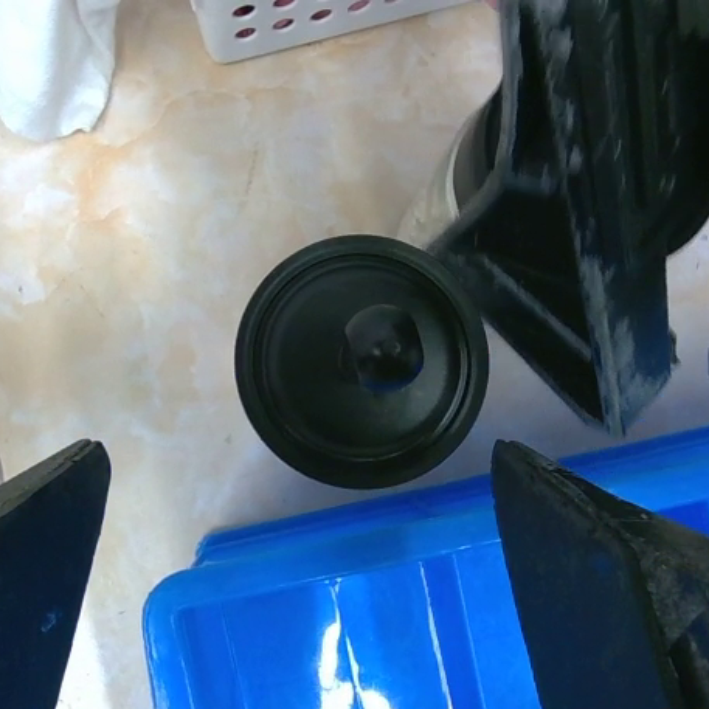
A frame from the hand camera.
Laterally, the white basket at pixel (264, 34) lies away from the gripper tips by 1.3 cm to the left.
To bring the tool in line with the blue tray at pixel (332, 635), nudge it right.
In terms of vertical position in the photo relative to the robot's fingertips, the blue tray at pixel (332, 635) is further down.
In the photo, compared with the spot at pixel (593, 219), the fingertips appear lower.
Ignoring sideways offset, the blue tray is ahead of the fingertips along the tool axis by 0.8 cm.
